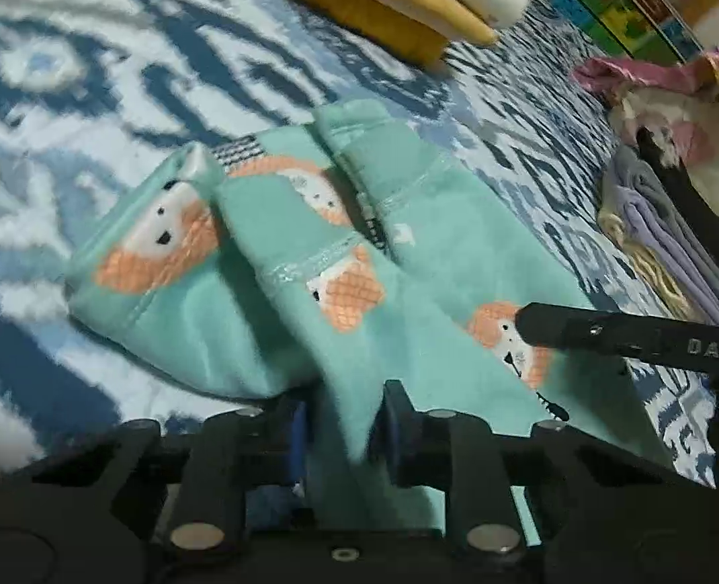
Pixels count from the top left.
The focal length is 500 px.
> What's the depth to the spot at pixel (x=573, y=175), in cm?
51.4
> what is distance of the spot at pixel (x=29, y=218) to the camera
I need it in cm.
13.3
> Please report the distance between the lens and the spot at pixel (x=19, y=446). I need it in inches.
4.1
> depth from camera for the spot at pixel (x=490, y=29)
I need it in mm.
365
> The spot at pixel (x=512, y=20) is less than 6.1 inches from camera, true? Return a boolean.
false
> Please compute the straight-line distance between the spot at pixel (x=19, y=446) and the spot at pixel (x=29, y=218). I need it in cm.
7.3
